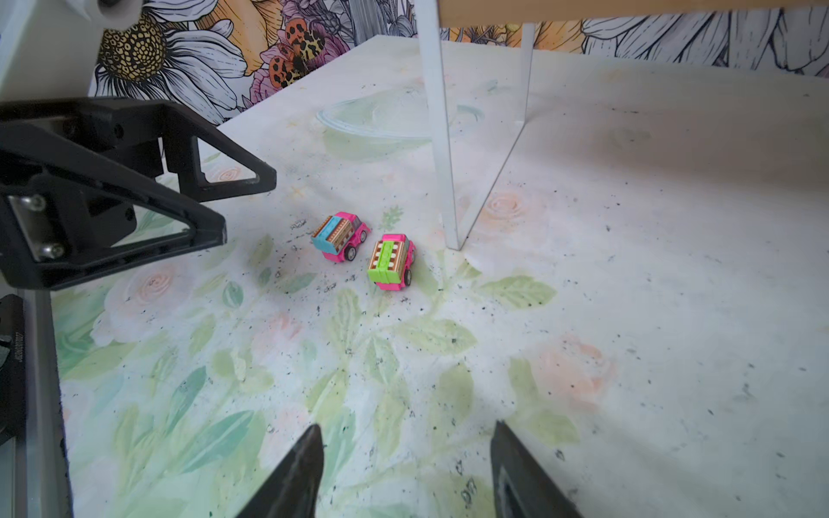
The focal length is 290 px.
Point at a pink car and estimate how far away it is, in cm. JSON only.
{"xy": [341, 234], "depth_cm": 25.3}
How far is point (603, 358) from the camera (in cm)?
18.6
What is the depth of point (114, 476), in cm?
20.3
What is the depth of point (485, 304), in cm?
22.3
